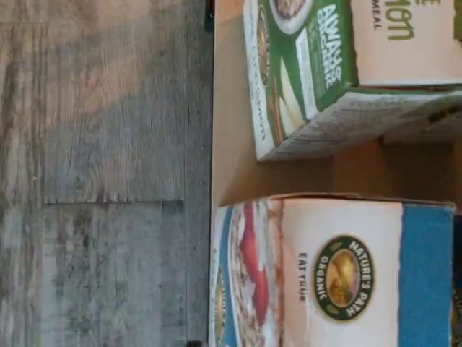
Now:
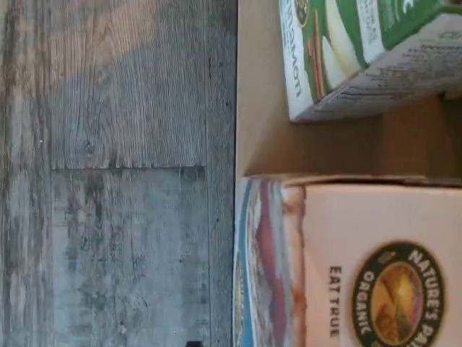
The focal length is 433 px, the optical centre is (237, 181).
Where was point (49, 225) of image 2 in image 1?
[39, 255]
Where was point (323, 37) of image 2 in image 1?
[280, 97]
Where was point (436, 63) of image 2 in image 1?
[355, 120]
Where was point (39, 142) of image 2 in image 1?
[33, 179]
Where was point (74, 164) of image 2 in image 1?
[65, 199]
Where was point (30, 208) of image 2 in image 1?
[22, 239]
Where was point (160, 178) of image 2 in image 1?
[143, 211]
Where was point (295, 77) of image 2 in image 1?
[261, 125]
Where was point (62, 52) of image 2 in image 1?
[57, 100]
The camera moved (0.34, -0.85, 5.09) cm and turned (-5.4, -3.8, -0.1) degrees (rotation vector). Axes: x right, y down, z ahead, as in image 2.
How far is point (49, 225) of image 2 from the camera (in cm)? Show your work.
In image 1: (39, 255)
Lens distortion: small
Without the rotation = (39, 255) rotated by (5.4, 3.8, 0.1) degrees = (75, 212)
Shift in x = 75 - 49 = 26 px
Pixels from centre = 75 - 237 = -162 px
Depth = (focal length · move right - pixels from centre · move ahead) / shift = (433 · 0.34 - (-162) · 5.09) / 26 = (147.22 - (-824.58)) / 26 = 971.8 / 26 = 37.4 cm
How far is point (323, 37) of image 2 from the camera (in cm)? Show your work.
In image 1: (280, 97)
Lens distortion: small
Without the rotation = (280, 97) rotated by (5.4, 3.8, 0.1) degrees = (311, 53)
Shift in y = 53 - 37 = 16 px
Pixels from centre = 53 - 181 = -128 px
Depth = (focal length · move down - pixels from centre · move ahead) / shift = (433 · (-0.85) - (-128) · 5.09) / 16 = (-368.05 - (-651.52)) / 16 = 283.47 / 16 = 17.7 cm
